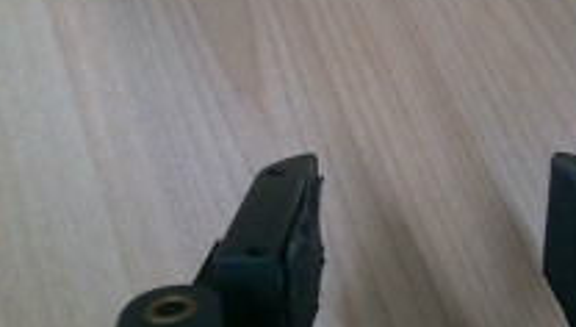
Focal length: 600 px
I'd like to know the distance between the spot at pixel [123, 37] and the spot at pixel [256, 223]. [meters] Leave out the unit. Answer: 0.086
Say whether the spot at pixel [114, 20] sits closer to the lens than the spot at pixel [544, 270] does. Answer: Nope
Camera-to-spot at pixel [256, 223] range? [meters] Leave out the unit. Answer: 0.079
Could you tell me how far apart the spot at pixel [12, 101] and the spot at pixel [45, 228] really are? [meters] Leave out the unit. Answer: 0.033
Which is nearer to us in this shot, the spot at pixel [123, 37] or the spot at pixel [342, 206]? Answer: spot at pixel [342, 206]
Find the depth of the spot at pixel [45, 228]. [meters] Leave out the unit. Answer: 0.139
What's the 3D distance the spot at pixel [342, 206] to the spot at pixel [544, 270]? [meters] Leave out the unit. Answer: 0.042
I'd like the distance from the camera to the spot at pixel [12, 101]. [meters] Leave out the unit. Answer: 0.151
